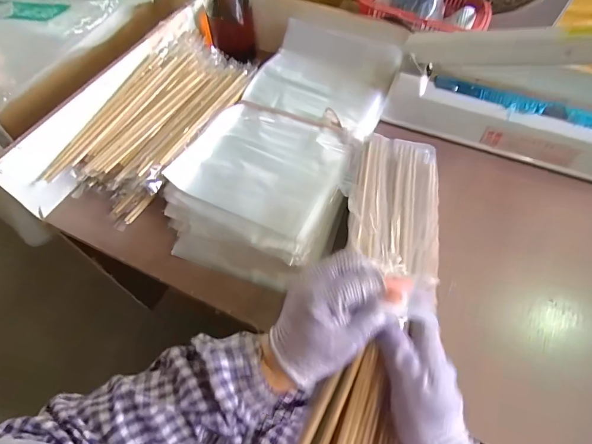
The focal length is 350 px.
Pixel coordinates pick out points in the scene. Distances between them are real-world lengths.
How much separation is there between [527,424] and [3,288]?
1771mm

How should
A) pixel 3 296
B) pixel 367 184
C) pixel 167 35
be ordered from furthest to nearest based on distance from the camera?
1. pixel 3 296
2. pixel 167 35
3. pixel 367 184

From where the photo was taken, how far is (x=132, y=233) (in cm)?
49.3

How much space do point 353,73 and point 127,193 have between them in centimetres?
40.9

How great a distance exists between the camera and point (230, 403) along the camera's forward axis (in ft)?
0.854

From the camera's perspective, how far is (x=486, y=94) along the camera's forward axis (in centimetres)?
51.5

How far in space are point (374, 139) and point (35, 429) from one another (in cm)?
47.2

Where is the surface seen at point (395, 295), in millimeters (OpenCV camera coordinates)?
(77, 58, 274)

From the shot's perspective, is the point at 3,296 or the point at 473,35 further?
the point at 3,296

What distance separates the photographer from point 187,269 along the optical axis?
465mm

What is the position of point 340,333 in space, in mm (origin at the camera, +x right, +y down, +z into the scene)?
(33, 84, 263)

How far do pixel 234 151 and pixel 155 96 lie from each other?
0.159 m

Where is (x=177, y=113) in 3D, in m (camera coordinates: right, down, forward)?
(-0.179, -0.163, 0.530)

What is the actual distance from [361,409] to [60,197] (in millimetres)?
502

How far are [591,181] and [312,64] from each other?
0.469 metres

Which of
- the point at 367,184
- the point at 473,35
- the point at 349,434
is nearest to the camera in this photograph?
the point at 349,434

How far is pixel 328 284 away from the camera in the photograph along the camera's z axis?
0.886 feet

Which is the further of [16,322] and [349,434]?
[16,322]

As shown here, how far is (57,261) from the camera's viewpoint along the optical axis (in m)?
1.503

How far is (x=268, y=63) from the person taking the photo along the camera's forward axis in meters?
0.614

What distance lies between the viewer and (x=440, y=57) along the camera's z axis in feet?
1.767

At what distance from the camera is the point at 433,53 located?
53.2cm

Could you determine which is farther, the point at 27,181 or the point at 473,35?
the point at 473,35
